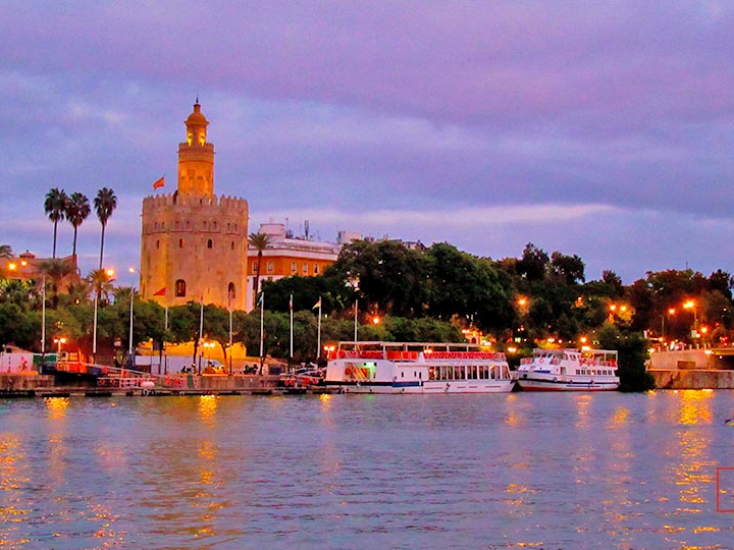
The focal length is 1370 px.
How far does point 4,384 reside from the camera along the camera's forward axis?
7640 cm

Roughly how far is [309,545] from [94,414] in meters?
36.1

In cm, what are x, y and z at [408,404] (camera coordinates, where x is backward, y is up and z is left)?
(-7877, -747, -237)

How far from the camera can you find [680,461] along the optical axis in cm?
4675

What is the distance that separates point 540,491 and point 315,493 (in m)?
6.30

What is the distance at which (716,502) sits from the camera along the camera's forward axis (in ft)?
118

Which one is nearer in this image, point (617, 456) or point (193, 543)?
point (193, 543)

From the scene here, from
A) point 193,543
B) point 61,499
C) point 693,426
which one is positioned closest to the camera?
point 193,543

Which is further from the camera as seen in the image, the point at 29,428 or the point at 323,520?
the point at 29,428

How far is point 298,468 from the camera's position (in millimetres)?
42984

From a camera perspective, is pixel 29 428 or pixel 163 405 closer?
pixel 29 428

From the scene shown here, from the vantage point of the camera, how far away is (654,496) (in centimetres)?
3735

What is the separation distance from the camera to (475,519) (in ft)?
108

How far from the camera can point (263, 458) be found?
149 ft

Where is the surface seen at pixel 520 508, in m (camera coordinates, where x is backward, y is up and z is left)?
(-34.75, -5.93, -3.89)

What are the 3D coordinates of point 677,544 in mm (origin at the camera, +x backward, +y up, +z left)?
(-29837, -5859, -6744)

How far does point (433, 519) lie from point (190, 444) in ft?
60.7

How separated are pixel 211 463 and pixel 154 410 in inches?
927

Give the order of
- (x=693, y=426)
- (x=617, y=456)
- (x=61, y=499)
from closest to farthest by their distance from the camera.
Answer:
(x=61, y=499) → (x=617, y=456) → (x=693, y=426)

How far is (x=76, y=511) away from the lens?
33318 millimetres

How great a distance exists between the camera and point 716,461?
47.0 m

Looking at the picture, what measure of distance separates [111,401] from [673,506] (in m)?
43.9

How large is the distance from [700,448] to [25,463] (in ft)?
82.4
